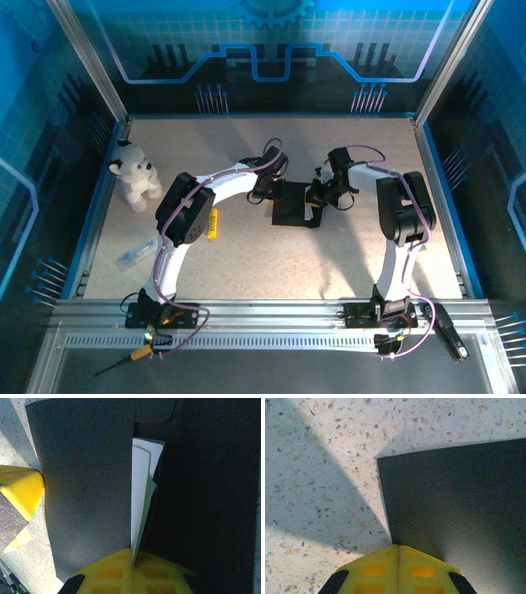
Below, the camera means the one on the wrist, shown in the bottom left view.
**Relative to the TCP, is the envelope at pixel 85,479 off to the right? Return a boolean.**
false

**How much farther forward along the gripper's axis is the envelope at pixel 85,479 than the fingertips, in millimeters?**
28 mm ahead.

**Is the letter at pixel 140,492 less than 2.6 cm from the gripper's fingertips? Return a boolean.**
false

